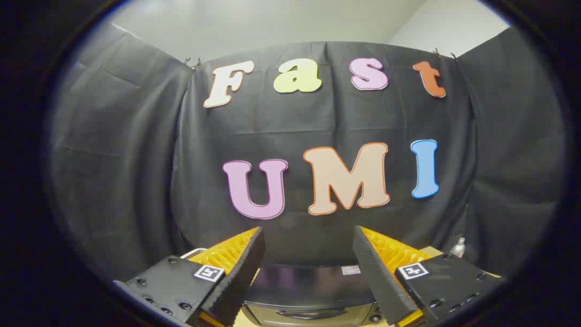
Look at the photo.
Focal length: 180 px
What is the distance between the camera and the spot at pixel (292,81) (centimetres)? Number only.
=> 73.5
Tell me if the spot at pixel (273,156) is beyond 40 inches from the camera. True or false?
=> False
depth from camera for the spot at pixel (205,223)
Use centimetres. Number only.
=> 77.8
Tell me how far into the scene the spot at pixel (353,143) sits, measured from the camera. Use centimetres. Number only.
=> 68.3
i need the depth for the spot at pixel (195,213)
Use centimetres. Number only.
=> 78.9
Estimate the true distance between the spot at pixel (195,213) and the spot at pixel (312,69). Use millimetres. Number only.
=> 1004
